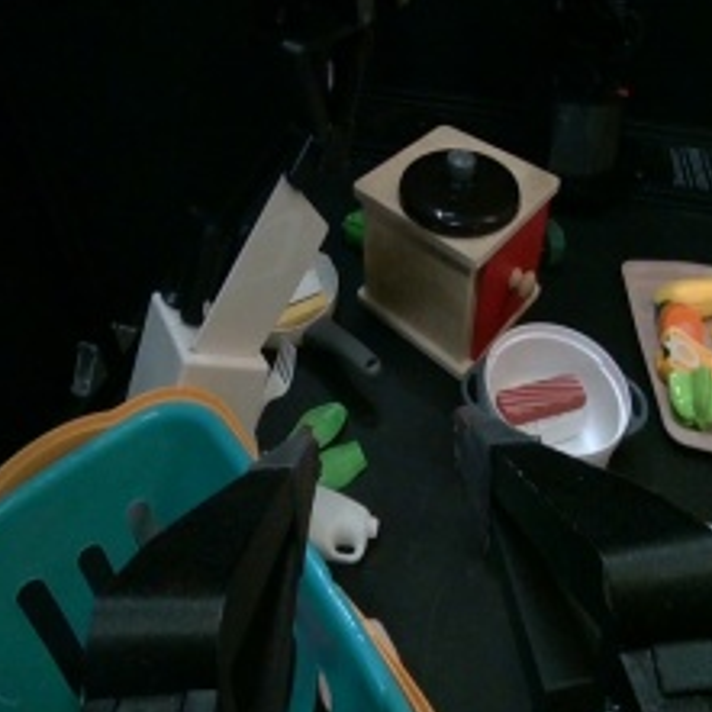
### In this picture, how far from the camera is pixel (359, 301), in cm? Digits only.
50.4

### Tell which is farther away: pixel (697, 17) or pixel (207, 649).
pixel (697, 17)

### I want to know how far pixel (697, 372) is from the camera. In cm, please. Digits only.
36.7

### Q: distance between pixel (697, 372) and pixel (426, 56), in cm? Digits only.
50.6

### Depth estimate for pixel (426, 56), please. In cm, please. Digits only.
71.7

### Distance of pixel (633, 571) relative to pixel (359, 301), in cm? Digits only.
44.0

